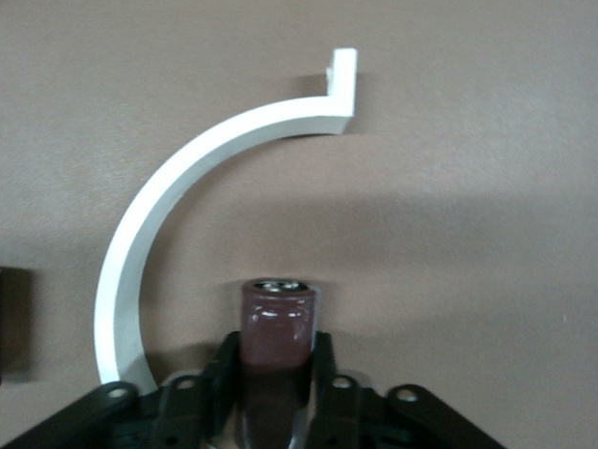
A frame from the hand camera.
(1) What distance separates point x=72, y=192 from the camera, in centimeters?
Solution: 14.9 cm
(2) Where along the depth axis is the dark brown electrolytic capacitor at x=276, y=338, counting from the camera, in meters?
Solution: 0.131 m
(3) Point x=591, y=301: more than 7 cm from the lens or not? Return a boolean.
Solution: true
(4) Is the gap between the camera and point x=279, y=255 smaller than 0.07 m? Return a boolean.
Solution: false
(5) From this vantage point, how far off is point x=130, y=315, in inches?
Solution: 5.7 in
